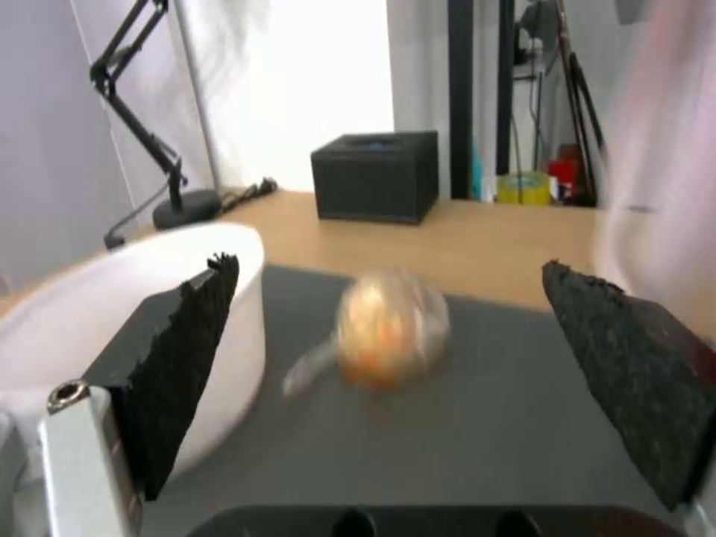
Q: Is the tan ball at [391, 329] less than 7 inches out from the lens?
[A] No
[B] Yes
A: [A]
Q: what depth is the spot at pixel [587, 183] at
[A] 55.5 inches
[B] 155.3 inches
[C] 92.8 inches
[D] 33.2 inches
A: [C]
Q: Looking at this photo, what's the depth of the spot at pixel [504, 90]?
[A] 128.4 inches
[B] 46.3 inches
[C] 77.2 inches
[D] 213.8 inches
A: [B]
Q: Quick one: depth of the spot at pixel [381, 211]?
[A] 15.8 inches
[B] 39.2 inches
[C] 24.9 inches
[D] 61.8 inches
A: [C]
Q: 53 inches: is the spot at pixel [616, 39] farther than that from the camera?
[A] No
[B] Yes
A: [B]
Q: What is the direct line distance between the tan ball at [391, 329] and the spot at pixel [682, 484]?
[A] 10.3 inches
[B] 15.8 inches
A: [A]
